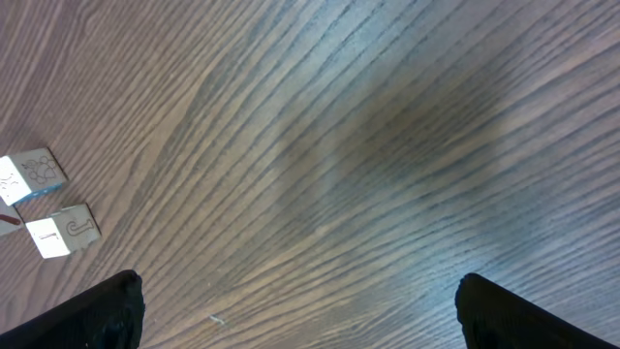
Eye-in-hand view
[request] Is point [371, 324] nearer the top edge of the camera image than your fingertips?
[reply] no
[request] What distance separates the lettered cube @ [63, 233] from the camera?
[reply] 23.3 centimeters
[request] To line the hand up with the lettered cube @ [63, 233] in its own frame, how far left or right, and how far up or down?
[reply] left 18.3 centimeters; down 6.6 centimeters
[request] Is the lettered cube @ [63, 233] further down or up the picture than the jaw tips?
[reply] up
